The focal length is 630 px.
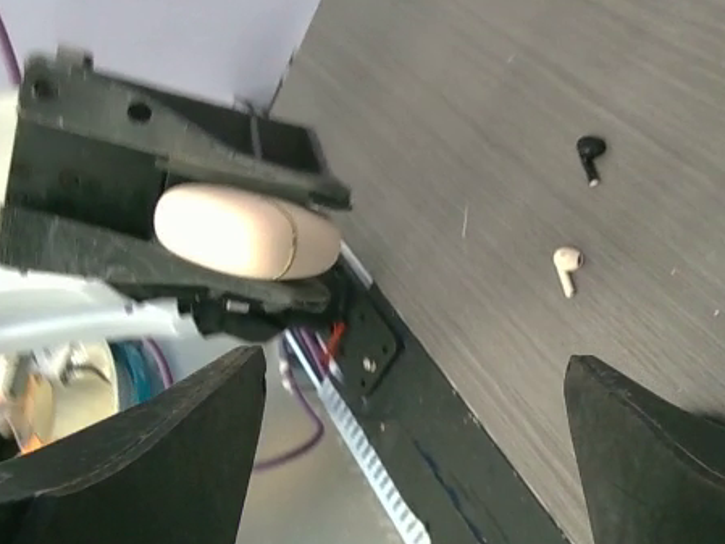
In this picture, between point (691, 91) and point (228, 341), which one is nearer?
point (691, 91)

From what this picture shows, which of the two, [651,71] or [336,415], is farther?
[336,415]

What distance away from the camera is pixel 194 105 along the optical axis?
24.5cm

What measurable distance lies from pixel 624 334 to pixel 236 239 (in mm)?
280

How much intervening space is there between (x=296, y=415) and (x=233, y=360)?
512mm

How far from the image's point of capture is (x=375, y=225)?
56.3 cm

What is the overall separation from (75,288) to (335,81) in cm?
33.0

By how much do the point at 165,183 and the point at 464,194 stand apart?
0.932 feet

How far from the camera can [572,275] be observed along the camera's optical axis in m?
0.406

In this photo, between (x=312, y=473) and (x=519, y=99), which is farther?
(x=312, y=473)

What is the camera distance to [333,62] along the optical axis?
0.629m

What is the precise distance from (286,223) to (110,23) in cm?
56.9

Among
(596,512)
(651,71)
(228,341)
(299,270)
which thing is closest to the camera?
(596,512)

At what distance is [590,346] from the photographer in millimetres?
393

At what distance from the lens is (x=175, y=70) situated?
0.710 meters

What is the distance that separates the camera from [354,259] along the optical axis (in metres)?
0.582

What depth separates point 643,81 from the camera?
379 mm

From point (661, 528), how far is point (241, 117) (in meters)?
0.209

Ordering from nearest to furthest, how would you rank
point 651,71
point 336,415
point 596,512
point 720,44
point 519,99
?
point 596,512
point 720,44
point 651,71
point 519,99
point 336,415

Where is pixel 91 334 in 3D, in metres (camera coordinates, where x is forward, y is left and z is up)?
(0.481, 0.197, -0.047)

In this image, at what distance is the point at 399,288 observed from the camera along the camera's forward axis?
532 millimetres

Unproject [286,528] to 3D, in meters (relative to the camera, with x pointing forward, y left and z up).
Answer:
(0.629, 0.075, -0.255)

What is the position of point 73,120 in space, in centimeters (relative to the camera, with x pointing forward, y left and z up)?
(22.3, 9.6, 5.1)
